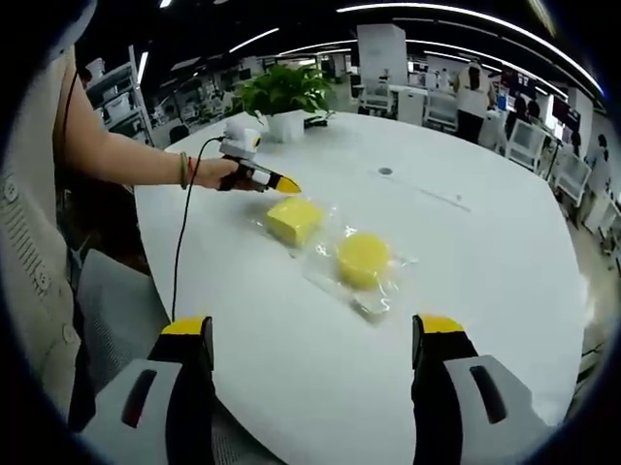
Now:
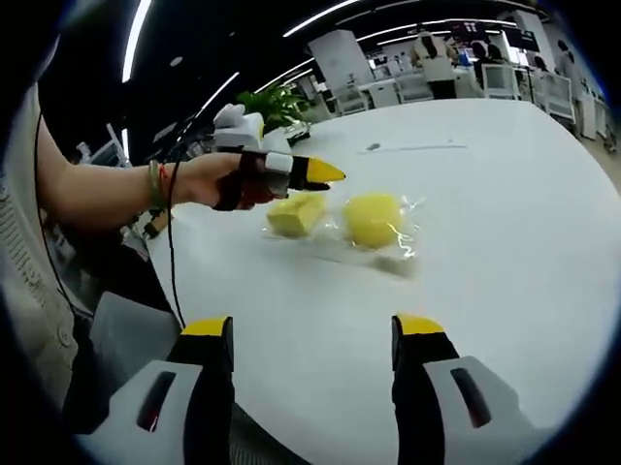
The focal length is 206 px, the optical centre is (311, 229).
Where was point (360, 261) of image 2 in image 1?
[340, 296]
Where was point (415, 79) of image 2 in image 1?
[447, 102]
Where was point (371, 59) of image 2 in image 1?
[411, 62]
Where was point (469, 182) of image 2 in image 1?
[457, 254]
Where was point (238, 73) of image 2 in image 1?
[277, 29]
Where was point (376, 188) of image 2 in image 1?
[375, 223]
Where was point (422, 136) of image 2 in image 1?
[435, 179]
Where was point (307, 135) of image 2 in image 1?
[324, 123]
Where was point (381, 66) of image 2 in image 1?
[419, 73]
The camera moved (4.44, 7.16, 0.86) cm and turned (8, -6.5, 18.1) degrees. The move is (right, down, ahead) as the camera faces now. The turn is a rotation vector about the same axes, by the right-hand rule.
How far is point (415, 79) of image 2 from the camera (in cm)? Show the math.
Match in image 1: (447, 102)
Lens distortion: too large to triangulate
Depth by eye ≈ 199.1 cm
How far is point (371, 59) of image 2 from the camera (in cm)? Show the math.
Match in image 1: (411, 62)
Lens distortion: too large to triangulate
Depth by eye ≈ 373.6 cm
